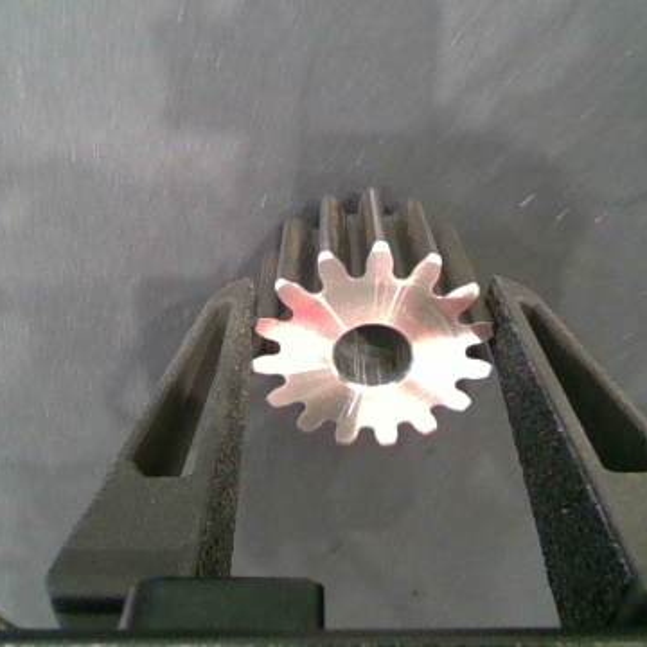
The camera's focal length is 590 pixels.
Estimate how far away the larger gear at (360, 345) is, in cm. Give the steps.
Physical span ≈ 4.1 cm
Edges: (304, 406), (441, 258)
Span in pixels = √((441 − 304)² + (406 − 258)²) = 202 px
Distance = focal length × physical span / span in pixels = 590 × 4.1 / 202 = 12.0 cm
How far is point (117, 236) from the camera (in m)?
0.14
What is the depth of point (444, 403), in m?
0.12
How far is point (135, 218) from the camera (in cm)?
14.1
